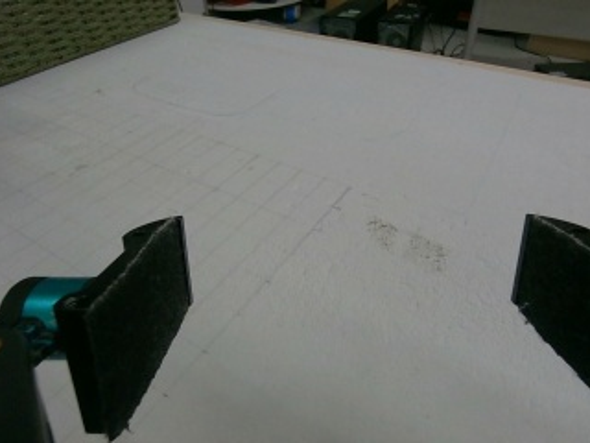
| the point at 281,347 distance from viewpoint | 18 centimeters |
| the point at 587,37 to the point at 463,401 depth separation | 139 centimeters |
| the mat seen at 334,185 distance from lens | 27 centimeters |
